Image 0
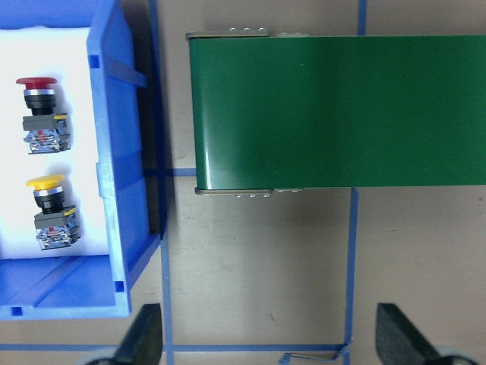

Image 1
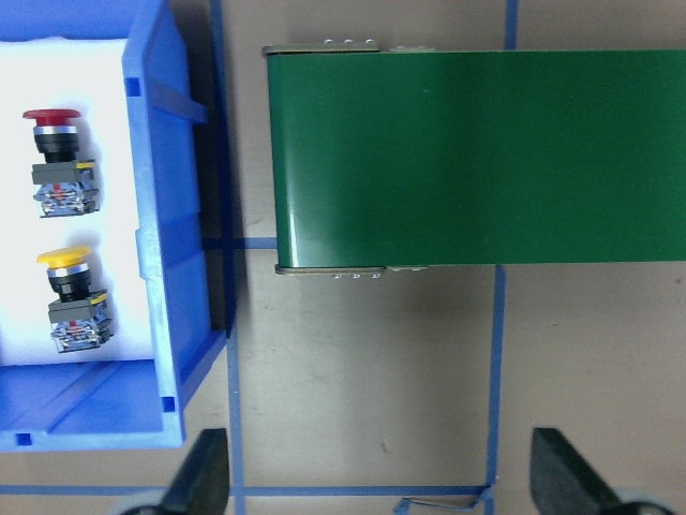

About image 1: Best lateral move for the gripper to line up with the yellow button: left.
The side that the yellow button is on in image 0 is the left.
